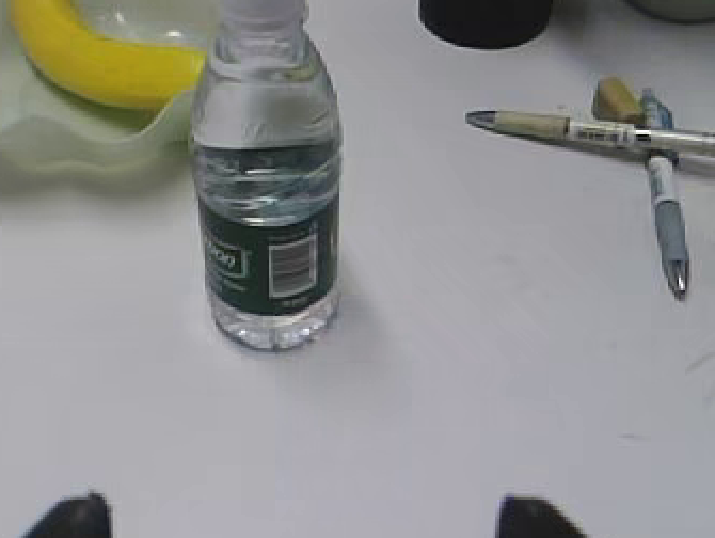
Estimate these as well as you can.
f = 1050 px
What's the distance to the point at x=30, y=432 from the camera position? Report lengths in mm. 417 mm
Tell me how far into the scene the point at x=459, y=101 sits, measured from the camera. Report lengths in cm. 57.8 cm
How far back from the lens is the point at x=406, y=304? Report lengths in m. 0.472 m
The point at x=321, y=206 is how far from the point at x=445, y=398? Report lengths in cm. 9.8 cm
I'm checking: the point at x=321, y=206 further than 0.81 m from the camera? no
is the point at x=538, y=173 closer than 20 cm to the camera no
